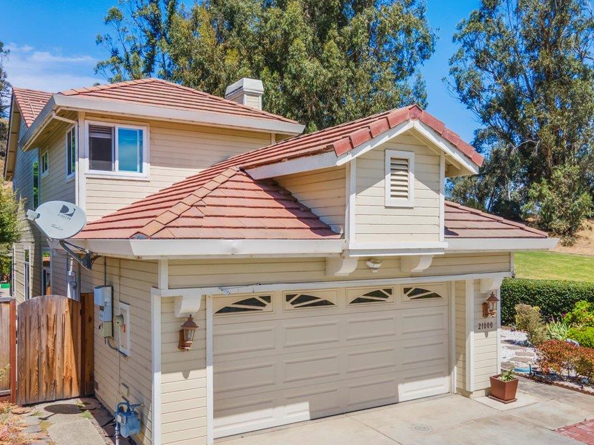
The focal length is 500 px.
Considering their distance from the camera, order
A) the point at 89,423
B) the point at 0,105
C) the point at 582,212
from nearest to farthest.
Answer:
1. the point at 89,423
2. the point at 582,212
3. the point at 0,105

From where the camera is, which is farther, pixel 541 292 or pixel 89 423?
pixel 541 292

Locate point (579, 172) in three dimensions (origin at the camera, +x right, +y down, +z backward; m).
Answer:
(15.99, -2.81, -28.24)

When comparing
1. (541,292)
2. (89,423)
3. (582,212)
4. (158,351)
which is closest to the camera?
(158,351)

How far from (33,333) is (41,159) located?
6.76 m

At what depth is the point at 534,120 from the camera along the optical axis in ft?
99.9

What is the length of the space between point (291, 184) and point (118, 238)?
3.03m

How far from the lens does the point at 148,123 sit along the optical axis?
1027cm

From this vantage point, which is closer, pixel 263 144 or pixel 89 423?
pixel 89 423

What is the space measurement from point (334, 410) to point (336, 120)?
1729 cm

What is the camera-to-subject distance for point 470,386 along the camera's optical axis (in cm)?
898

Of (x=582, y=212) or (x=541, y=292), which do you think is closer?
(x=541, y=292)

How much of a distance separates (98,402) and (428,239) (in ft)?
21.1

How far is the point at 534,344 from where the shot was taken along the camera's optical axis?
13165 millimetres

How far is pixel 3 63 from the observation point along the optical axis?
1665 inches

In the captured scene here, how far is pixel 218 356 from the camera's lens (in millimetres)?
7149

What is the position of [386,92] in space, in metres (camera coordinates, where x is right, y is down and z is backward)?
(4.04, -5.89, -22.82)

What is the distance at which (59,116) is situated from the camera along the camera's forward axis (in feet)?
31.7

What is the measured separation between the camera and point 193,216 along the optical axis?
6.78 meters

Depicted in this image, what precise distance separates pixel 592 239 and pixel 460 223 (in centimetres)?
2414

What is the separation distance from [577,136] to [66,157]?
92.1 feet

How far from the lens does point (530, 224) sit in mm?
30601

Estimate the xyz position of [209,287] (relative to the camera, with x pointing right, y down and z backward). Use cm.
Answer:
(-116, 87, -661)
